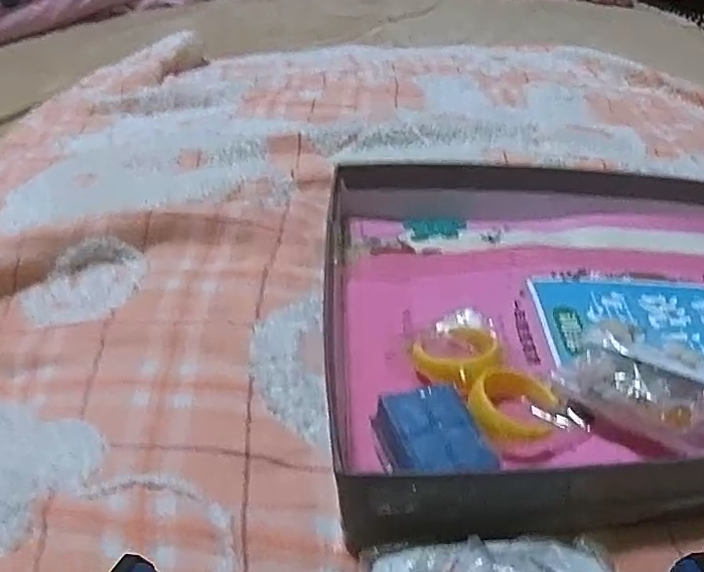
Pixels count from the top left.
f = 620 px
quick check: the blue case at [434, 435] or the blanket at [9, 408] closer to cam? The blue case.
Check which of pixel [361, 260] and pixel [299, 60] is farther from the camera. Pixel [299, 60].
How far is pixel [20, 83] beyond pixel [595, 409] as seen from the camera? 62.8 centimetres.
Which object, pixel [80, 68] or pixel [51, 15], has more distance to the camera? Pixel [51, 15].
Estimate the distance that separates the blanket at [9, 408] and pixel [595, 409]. 25.9 centimetres.
